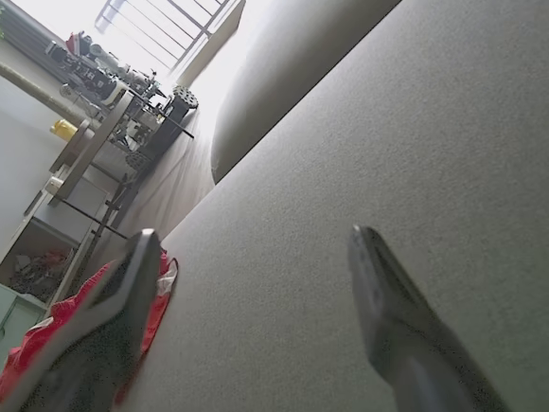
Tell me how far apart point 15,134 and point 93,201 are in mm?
903

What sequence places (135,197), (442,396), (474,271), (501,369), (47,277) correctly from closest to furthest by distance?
1. (442,396)
2. (501,369)
3. (474,271)
4. (47,277)
5. (135,197)

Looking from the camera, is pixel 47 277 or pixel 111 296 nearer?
pixel 111 296

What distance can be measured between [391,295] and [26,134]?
3937 millimetres

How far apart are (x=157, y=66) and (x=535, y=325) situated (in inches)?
178.41

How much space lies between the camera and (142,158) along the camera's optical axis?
327.4cm

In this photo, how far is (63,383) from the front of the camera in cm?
7.2

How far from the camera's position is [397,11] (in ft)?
1.355

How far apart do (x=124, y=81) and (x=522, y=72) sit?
3210 millimetres

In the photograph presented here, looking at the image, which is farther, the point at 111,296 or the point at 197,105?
the point at 197,105

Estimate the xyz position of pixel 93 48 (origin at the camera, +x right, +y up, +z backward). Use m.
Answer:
(-1.248, 1.081, -3.136)

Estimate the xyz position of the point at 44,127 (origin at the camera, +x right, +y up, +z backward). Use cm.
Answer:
(-186.3, 63.4, -366.4)

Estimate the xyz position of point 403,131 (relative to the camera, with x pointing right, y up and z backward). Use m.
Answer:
(0.079, 0.046, -0.293)

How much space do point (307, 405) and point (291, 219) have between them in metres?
0.137

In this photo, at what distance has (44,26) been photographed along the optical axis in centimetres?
397.5

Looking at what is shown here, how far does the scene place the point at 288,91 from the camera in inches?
27.45

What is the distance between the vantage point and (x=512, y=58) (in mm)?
252

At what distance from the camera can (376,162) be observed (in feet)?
0.967

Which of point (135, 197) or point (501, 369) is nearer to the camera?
point (501, 369)

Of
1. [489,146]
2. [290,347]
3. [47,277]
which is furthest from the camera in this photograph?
[47,277]

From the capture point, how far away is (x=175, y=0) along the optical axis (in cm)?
399.6

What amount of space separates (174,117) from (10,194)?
1.232 m

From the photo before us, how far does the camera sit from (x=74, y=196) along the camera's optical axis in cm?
305.4
